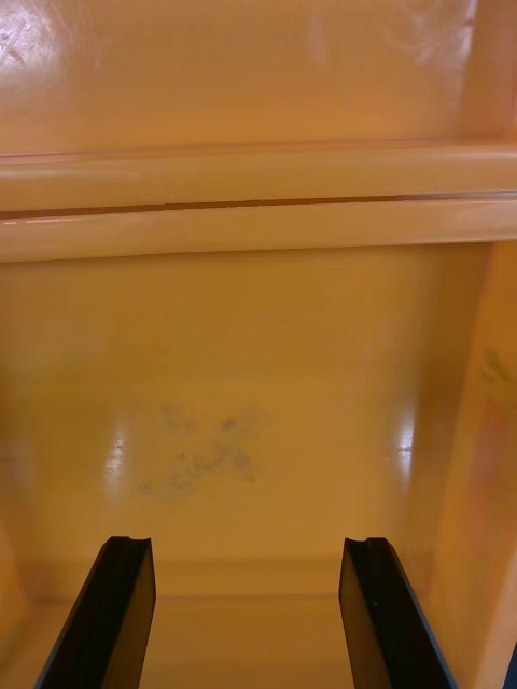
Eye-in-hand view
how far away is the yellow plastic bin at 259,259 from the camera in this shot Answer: 21.5 centimeters
